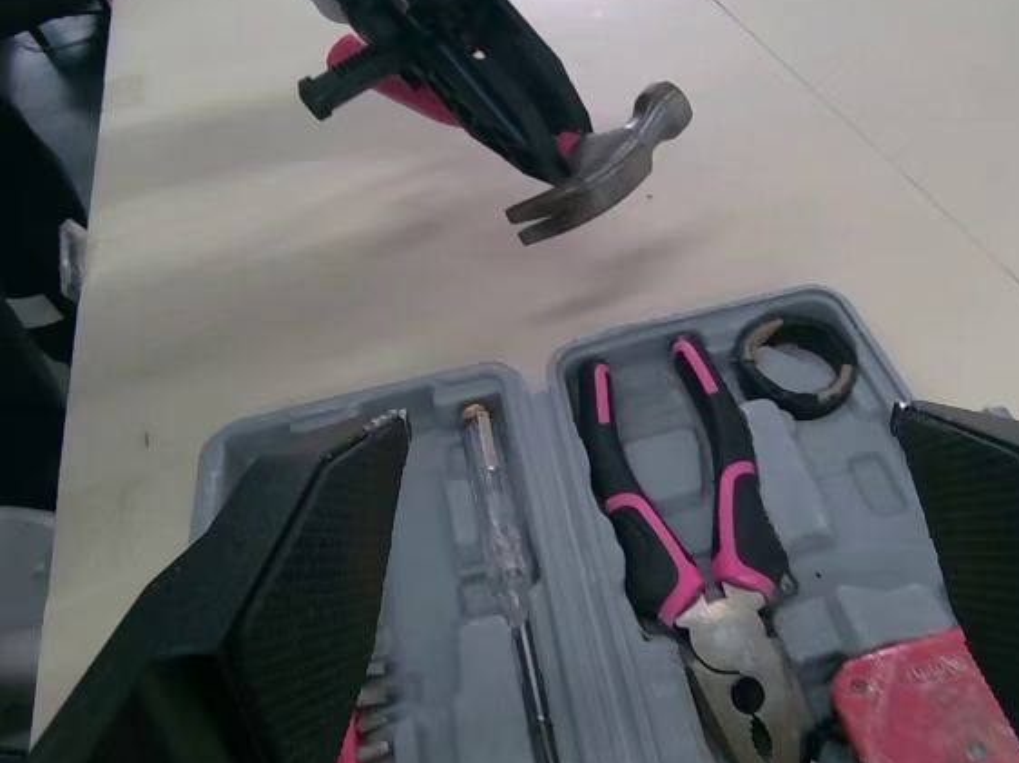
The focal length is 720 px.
Before I do anything, I need to know how wide the black tape roll at (780, 328) is.
4.5 cm

For this image, determine the depth of the screwdriver at (504, 553).
23.3 cm

Can you tell me which is farther away, the pink bit strip at (691, 586) or the black tape roll at (780, 328)?
the black tape roll

